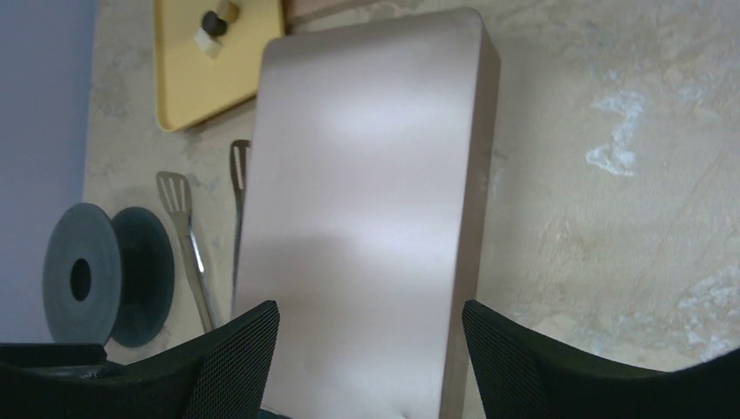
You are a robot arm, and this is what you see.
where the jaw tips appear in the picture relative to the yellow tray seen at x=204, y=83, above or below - below
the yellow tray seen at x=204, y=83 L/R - left
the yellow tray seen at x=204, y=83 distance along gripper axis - 15in
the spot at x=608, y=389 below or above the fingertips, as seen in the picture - below
